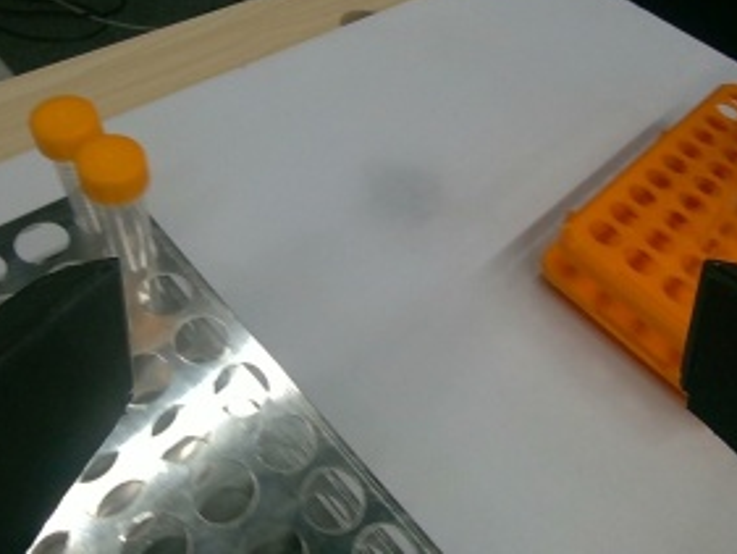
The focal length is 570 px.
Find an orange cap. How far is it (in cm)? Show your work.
Position in the image: (66, 124)
Endpoints: (39, 146), (88, 102)
Size in pixels = √((88 − 39)² + (146 − 102)²) = 66 px
Actual size ≈ 2.1 cm
Distance from the camera = focal length × actual size / size in pixels = 570 × 2.1 / 66 = 18.1 cm
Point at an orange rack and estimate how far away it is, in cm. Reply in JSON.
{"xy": [622, 258], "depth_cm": 28.8}
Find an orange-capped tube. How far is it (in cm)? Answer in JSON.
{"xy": [111, 166], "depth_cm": 17.3}
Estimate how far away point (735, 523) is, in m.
0.26
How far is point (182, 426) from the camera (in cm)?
18.1
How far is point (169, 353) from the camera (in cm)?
19.6
